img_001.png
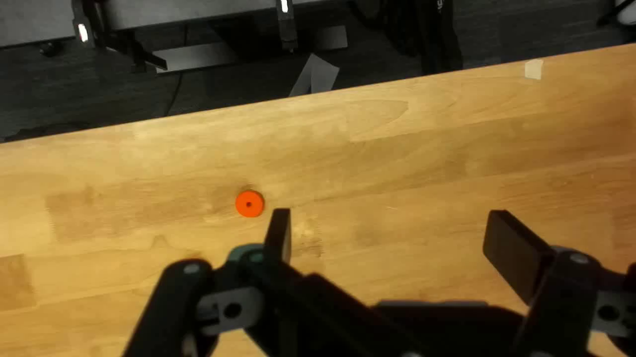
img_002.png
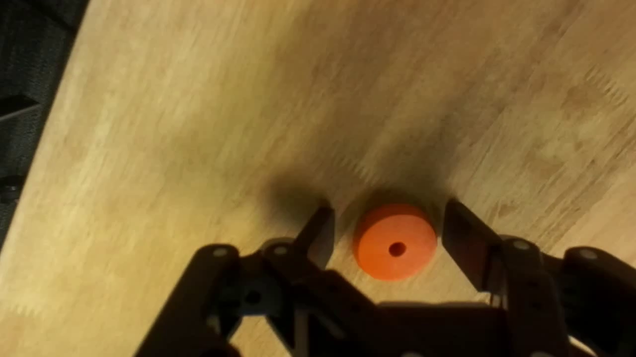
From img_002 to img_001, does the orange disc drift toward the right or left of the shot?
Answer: left
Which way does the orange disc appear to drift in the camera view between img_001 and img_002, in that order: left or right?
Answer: right
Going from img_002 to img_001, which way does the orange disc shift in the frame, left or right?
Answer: left
